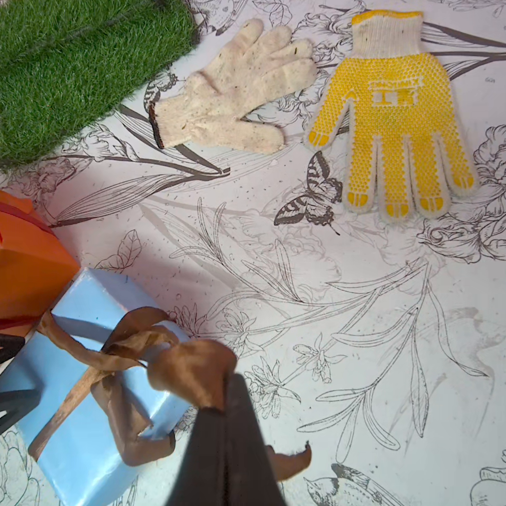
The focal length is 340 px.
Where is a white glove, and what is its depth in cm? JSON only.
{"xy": [263, 68], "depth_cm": 40.8}
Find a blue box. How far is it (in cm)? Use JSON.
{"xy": [86, 471], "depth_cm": 25.8}
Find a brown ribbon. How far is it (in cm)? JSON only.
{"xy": [203, 371], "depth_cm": 9.1}
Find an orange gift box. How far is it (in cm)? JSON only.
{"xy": [16, 267], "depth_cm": 32.9}
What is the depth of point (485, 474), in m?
0.261
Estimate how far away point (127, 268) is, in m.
0.390
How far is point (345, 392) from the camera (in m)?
0.300
